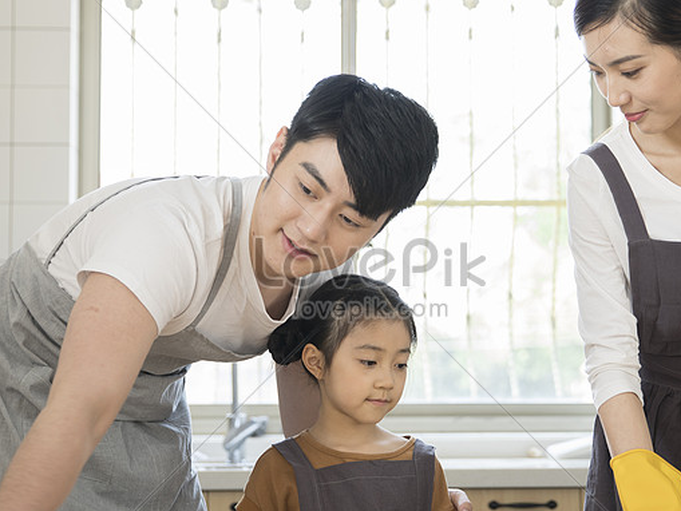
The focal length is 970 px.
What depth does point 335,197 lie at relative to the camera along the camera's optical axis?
0.97 m

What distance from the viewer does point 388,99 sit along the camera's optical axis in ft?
3.36

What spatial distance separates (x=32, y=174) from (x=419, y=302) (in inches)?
53.3

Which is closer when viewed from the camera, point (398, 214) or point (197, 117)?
point (398, 214)

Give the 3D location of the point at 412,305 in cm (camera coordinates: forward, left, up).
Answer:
(139, -10, -7)

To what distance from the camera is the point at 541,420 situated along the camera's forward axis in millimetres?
2484

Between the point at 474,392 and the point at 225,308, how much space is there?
1555mm

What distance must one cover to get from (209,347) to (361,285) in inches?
12.2

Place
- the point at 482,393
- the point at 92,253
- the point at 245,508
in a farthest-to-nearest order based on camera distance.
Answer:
1. the point at 482,393
2. the point at 245,508
3. the point at 92,253

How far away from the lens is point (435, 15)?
2.59 meters

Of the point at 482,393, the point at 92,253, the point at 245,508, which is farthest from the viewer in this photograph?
the point at 482,393

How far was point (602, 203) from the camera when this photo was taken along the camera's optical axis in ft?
3.76

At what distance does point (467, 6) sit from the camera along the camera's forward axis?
259cm

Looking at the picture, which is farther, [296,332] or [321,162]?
[296,332]

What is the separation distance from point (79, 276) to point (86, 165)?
172 cm

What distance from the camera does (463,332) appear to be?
2431 millimetres

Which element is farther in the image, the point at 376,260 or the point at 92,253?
the point at 376,260

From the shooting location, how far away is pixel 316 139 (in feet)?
3.26

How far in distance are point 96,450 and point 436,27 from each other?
69.3 inches

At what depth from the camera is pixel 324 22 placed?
258 cm

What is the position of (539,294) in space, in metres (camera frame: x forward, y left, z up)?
(2.51, -0.52, -0.10)

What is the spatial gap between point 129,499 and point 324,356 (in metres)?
0.33

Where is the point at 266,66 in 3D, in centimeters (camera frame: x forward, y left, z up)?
(258, 19, 50)
